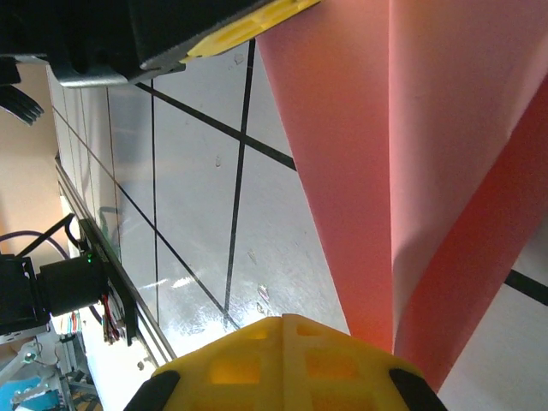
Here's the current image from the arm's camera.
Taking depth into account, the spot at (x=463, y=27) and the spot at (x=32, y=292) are 431 mm apart.
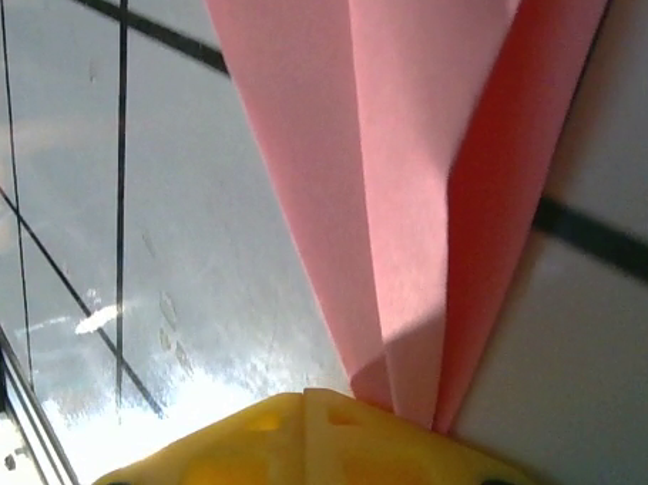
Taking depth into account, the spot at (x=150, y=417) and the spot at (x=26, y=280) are 119 mm apart.
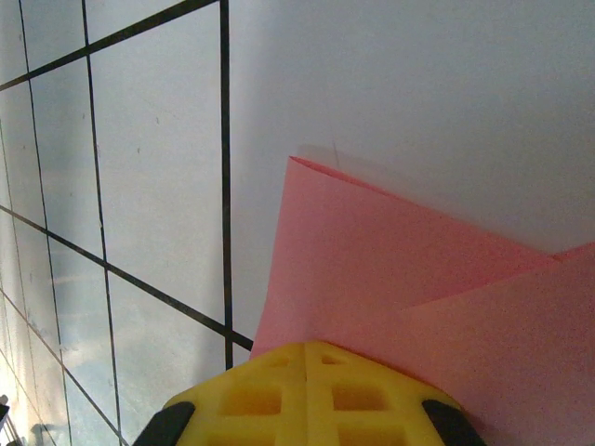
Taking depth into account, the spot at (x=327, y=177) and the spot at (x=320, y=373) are 42 mm apart.
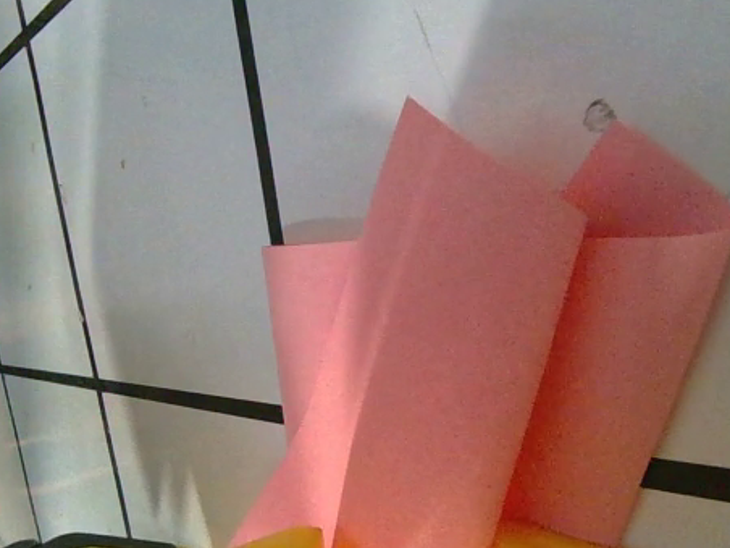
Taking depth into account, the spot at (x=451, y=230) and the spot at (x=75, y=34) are 132 mm apart.
